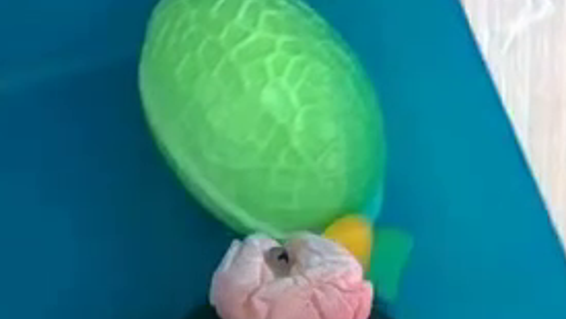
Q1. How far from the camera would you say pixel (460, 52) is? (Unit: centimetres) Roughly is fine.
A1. 13

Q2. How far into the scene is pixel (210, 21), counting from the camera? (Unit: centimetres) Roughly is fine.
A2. 14

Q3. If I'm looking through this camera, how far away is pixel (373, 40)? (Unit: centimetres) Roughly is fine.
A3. 15

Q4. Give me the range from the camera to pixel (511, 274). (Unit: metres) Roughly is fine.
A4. 0.13

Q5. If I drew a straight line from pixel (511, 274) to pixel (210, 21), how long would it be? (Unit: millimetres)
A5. 79

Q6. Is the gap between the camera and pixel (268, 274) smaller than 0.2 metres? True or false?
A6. true

